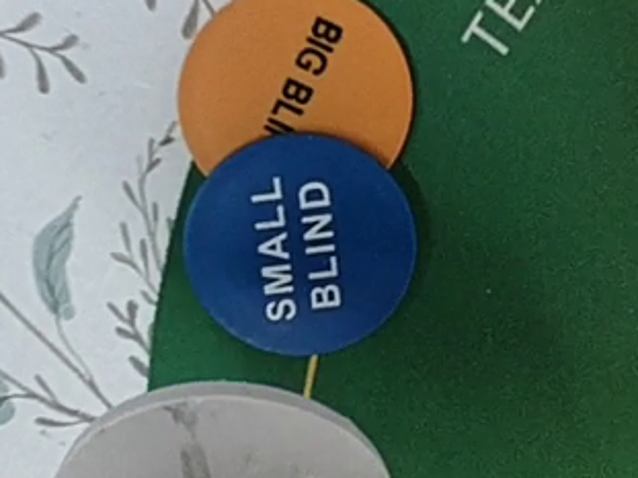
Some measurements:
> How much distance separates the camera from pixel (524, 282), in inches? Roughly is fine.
6 inches
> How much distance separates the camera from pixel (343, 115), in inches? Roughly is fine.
6 inches
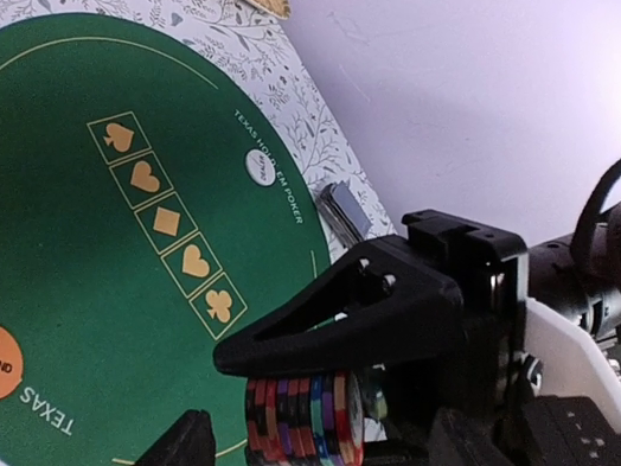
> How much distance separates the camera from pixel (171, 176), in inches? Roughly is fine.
15 inches
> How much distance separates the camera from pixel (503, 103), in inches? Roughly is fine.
25 inches
